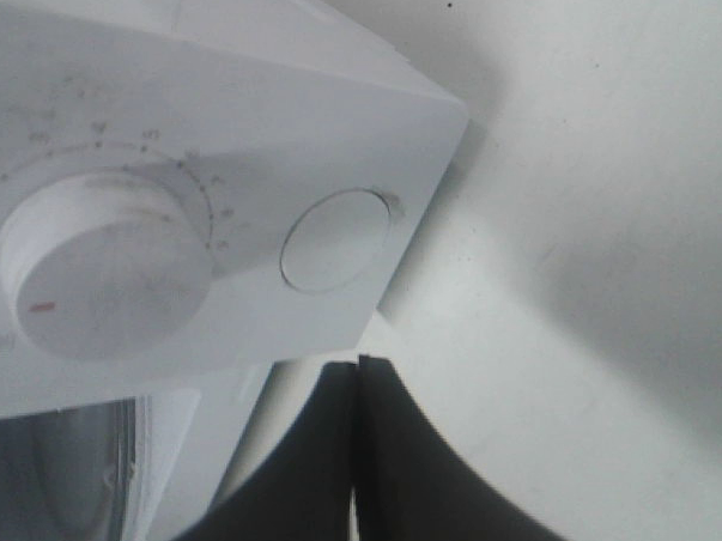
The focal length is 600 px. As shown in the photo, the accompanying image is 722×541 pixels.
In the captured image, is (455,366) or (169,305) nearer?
(169,305)

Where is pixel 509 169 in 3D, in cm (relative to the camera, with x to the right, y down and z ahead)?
(4.4, -3.0, 17.7)

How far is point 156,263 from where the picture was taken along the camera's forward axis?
118 millimetres

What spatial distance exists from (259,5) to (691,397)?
0.490 feet

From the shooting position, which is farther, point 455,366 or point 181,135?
point 455,366

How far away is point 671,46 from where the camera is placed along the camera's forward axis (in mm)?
141

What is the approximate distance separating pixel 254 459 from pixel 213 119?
208mm

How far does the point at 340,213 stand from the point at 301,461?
89 millimetres

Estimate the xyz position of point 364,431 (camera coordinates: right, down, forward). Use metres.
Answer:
(0.001, 0.026, 0.096)

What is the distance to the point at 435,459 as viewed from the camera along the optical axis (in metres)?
0.082

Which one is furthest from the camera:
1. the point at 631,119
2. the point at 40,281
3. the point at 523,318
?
the point at 523,318

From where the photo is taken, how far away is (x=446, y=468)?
0.079m

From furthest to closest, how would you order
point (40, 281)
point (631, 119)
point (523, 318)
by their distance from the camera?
1. point (523, 318)
2. point (631, 119)
3. point (40, 281)

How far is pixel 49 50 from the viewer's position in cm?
9.9

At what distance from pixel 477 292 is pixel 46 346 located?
0.120 meters

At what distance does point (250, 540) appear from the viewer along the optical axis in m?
0.063

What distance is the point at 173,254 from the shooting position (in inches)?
4.67

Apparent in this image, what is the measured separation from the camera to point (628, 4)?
14.9 centimetres

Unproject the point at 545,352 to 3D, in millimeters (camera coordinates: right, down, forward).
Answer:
(52, 23, 170)

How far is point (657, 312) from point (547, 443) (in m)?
0.049

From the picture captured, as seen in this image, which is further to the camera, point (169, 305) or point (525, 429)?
point (525, 429)

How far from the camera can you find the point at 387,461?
0.081m

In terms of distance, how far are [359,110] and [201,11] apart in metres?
0.042
